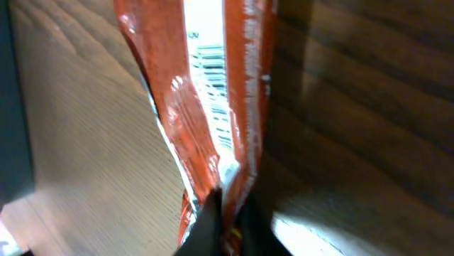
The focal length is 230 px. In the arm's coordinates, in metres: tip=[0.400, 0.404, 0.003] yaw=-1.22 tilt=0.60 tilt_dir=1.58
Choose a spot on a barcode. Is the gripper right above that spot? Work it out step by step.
Barcode: pixel (207, 60)
Going straight down, the gripper lands at: (238, 198)
Error right in the image ≈ 0.003 m
Error up in the image ≈ 0.060 m
Image right, in the arm's axes = (cos(yaw), sin(yaw)) = (cos(-1.22), sin(-1.22)) = (0.344, -0.939)
Image up, in the arm's axes = (-sin(yaw), cos(yaw)) = (0.939, 0.344)
Move = error right × image right + error up × image up = 0.003 × (0.344, -0.939) + 0.060 × (0.939, 0.344) = (0.057, 0.018) m
New position = tip + move = (0.400, 0.404) + (0.057, 0.018) = (0.457, 0.422) m
Distance to move = √(0.057² + 0.018²) = 0.060 m
Lined up (within 0.02 m)? 0.060 ≥ 0.02, so no
